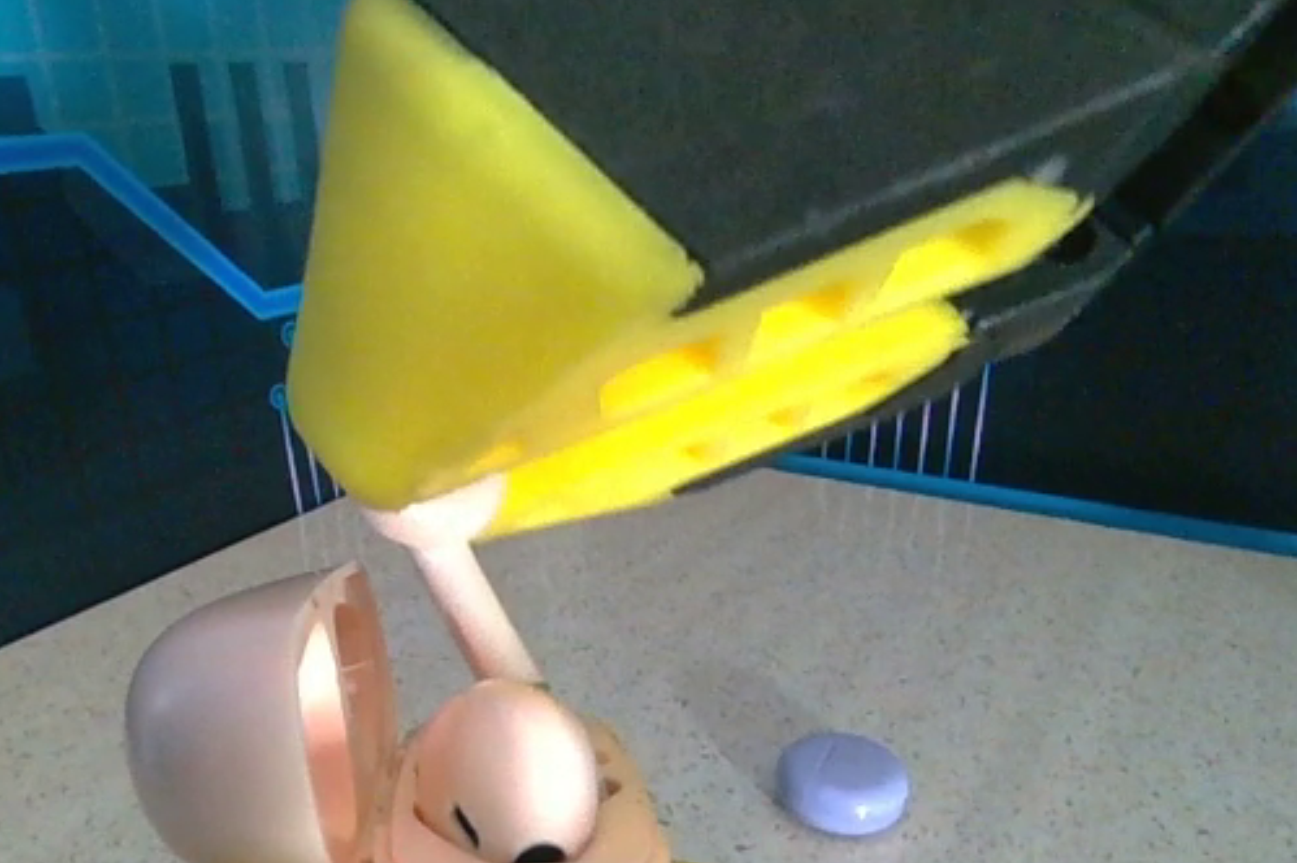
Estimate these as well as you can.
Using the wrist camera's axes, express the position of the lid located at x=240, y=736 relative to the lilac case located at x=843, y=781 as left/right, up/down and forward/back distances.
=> 142 mm to the left, 76 mm up and 318 mm back
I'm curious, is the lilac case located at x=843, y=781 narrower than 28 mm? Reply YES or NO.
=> NO
